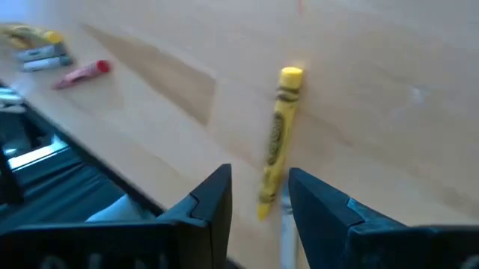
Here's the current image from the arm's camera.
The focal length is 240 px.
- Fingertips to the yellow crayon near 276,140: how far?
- 1.9 centimetres, roughly.
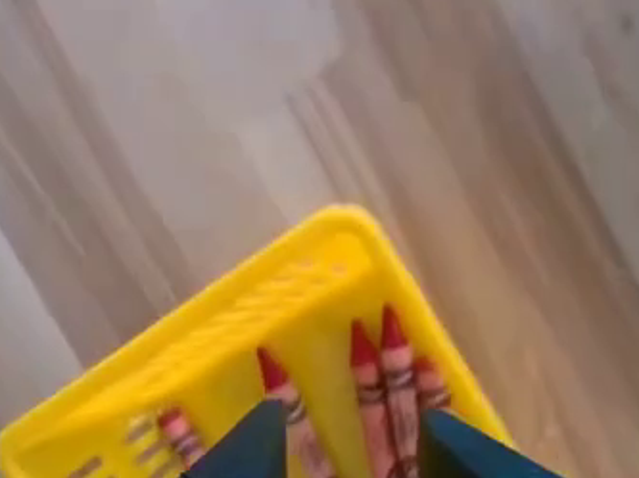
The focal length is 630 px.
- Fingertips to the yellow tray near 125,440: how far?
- 10.3 centimetres, roughly.
